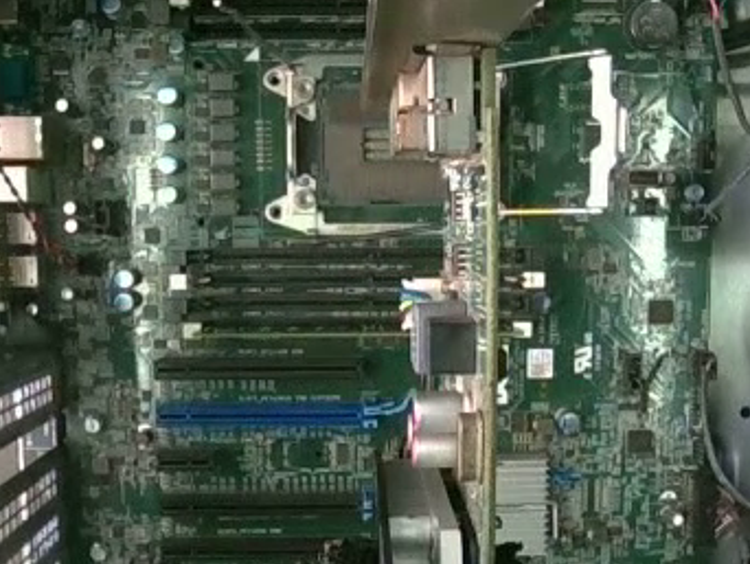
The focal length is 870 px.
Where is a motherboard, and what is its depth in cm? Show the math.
Position in the image: (229, 264)
Endpoints: (12, 291), (705, 291)
Size in pixels = 705 - 12 = 693 px
True size ≈ 30.1 cm
Distance from the camera = focal length · true size / size in pixels = 870 · 30.1 / 693 = 37.8 cm
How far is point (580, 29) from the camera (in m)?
0.369
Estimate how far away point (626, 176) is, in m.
0.368
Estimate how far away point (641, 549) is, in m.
0.393
